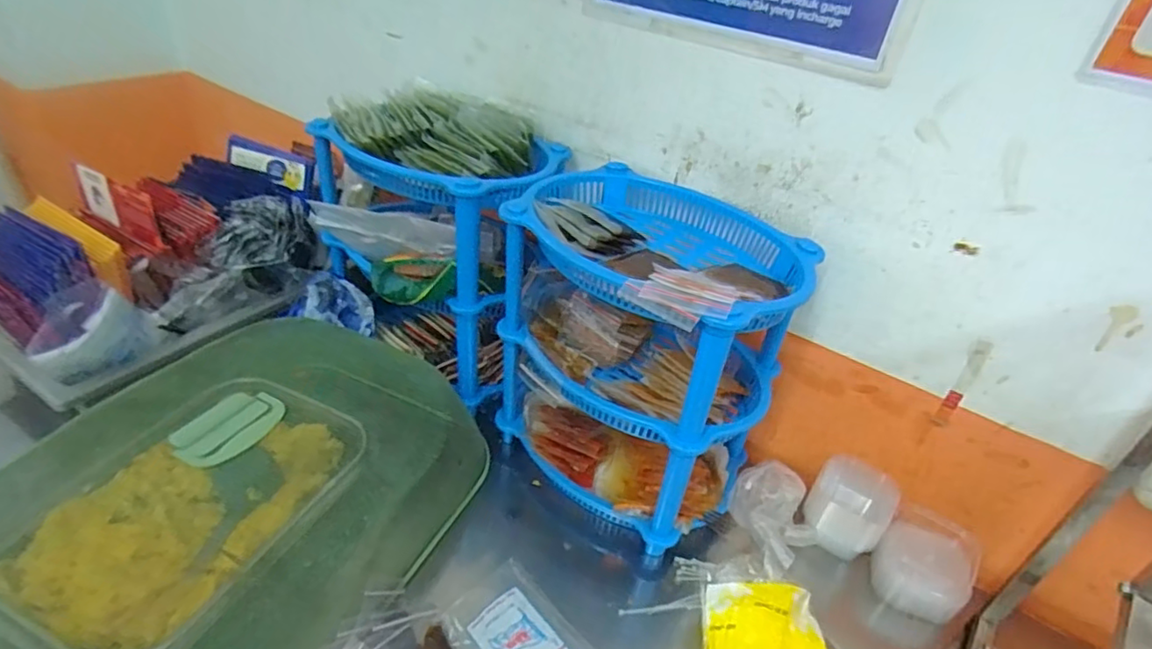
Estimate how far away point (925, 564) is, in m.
0.576
